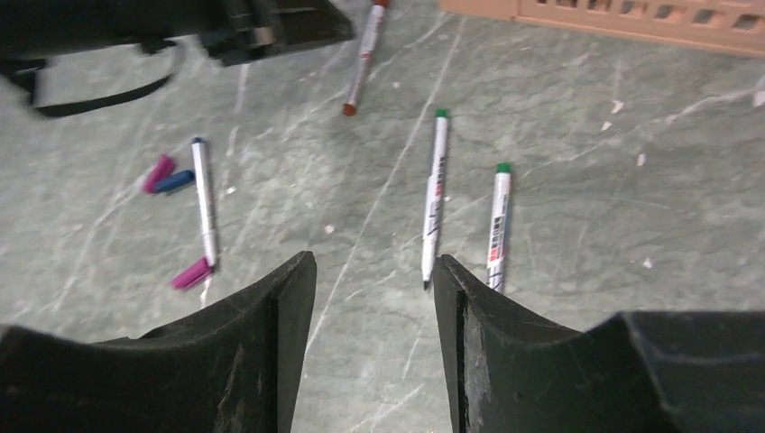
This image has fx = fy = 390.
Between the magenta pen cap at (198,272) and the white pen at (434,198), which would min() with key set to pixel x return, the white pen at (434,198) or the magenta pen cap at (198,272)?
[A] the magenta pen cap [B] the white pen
[A] the magenta pen cap
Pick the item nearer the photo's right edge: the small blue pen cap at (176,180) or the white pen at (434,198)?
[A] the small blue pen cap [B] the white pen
[B] the white pen
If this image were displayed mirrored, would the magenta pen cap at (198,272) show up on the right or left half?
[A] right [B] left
[A] right
